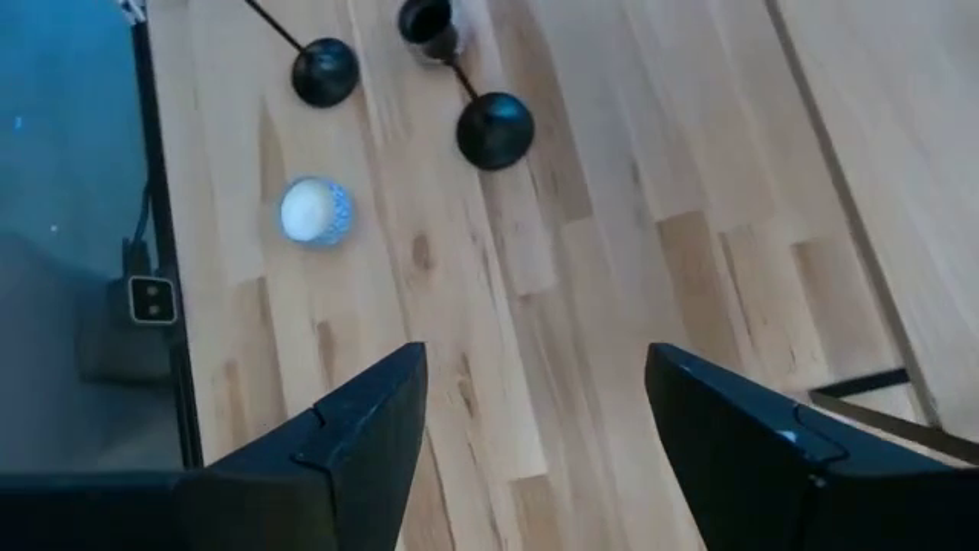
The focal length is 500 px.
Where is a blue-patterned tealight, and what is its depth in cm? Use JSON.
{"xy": [317, 201], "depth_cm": 43.3}
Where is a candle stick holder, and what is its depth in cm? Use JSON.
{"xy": [494, 127], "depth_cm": 41.7}
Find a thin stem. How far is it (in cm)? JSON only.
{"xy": [470, 92], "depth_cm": 44.3}
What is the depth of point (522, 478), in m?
0.402
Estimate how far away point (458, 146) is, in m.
0.445
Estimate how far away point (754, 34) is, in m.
0.404
